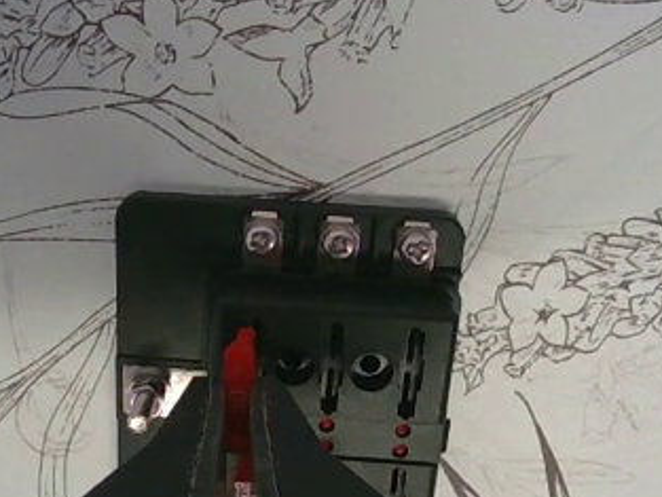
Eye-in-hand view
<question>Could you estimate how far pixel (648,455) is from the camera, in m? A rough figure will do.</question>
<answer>0.19 m</answer>
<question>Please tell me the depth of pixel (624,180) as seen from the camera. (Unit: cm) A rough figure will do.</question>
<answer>17 cm</answer>
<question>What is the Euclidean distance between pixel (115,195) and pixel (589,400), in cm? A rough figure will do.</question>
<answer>11 cm</answer>
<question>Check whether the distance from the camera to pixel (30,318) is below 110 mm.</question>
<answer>no</answer>
